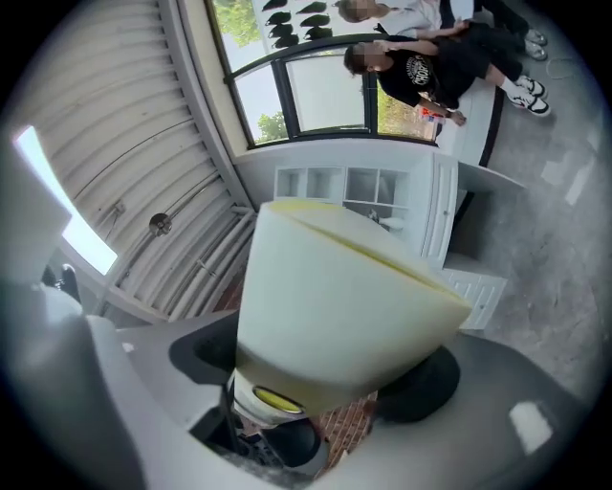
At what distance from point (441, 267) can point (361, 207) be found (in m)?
0.853

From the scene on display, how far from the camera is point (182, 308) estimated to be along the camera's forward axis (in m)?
1.046

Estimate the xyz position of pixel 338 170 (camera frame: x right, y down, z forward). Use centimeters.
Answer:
(24.7, -61.4, 111.7)

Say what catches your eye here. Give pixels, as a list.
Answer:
- board (335, 306)

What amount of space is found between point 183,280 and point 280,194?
5.012 feet

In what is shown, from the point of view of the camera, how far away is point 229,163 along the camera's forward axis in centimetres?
150.6

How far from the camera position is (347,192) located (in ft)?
3.613

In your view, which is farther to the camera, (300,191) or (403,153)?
(300,191)

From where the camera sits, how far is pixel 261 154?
1.370 m

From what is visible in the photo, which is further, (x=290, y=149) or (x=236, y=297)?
(x=236, y=297)

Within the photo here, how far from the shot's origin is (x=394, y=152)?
3.159ft

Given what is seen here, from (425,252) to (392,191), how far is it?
79.6 cm

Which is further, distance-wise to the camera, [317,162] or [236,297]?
[236,297]

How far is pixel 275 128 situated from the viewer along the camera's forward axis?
1.401 metres

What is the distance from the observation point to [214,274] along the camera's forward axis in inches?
55.98

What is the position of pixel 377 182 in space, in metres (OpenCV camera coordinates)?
(0.503, -0.452, 0.949)

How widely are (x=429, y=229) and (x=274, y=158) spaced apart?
1487 millimetres

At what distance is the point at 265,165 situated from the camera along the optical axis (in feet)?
4.813
